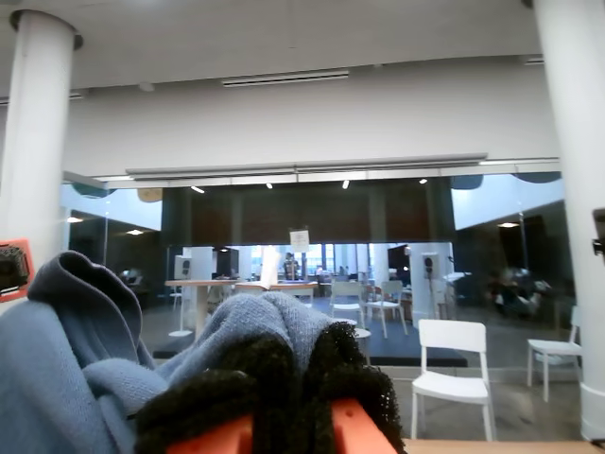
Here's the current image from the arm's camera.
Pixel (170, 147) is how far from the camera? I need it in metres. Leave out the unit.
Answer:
2.94
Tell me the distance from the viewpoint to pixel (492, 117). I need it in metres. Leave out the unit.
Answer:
2.65
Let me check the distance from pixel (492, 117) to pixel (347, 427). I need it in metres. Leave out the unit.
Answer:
3.27
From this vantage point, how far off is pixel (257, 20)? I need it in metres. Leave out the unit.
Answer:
2.21
